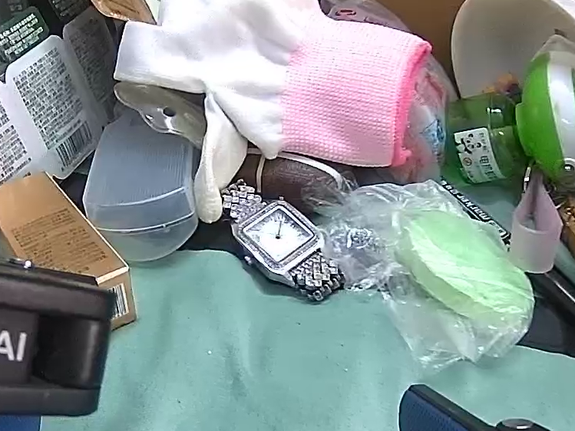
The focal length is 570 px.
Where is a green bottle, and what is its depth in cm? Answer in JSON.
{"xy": [484, 149], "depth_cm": 23.1}
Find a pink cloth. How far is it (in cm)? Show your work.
Position in the image: (351, 73)
Edges: (287, 79), (408, 104)
Span in the image = √((408 - 287)² + (104 - 79)²) = 124 px
Physical span ≈ 4.6 cm
Depth = focal length × physical span / span in the image = 570 × 4.6 / 124 = 21.1 cm
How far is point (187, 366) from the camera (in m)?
0.17
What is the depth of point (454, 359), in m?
0.17
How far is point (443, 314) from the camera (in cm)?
17.5
